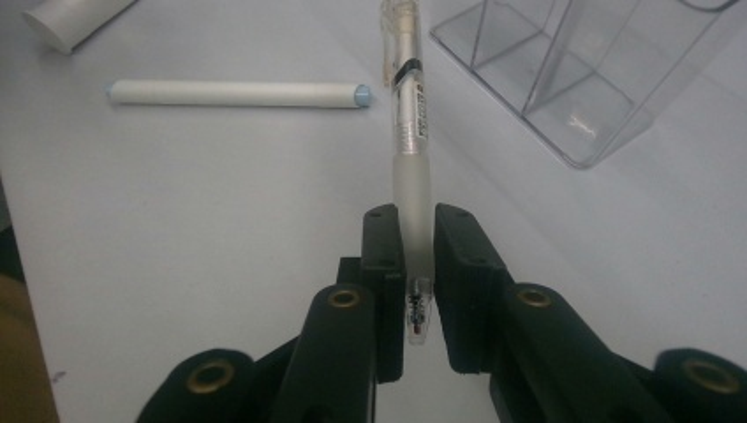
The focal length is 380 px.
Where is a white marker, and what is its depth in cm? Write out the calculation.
Pixel: (131, 92)
Endpoints: (108, 91), (370, 96)
Apparent size = sqrt((370 - 108)^2 + (96 - 91)^2) = 262 px
True size ≈ 14.5 cm
Depth = focal length * true size / apparent size = 380 * 14.5 / 262 = 21.0 cm
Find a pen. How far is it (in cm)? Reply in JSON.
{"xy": [400, 20], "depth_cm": 14.2}
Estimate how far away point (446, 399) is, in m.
0.145
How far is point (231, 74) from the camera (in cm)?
22.4
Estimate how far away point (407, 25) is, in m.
0.140
